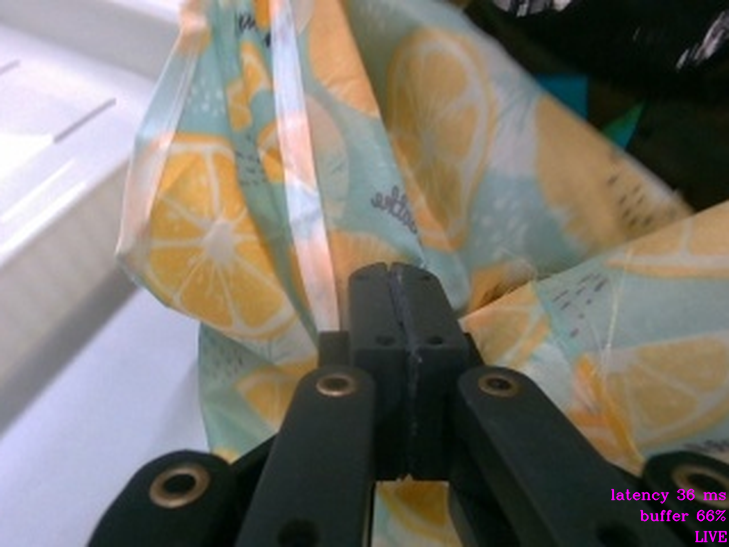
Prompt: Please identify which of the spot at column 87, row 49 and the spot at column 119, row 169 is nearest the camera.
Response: the spot at column 119, row 169

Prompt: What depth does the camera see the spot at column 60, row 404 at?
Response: roughly 0.143m

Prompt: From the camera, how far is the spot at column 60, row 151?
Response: roughly 0.203m

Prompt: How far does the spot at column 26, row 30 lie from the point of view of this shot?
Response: roughly 0.249m

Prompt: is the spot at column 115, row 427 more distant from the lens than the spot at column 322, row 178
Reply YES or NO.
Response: YES

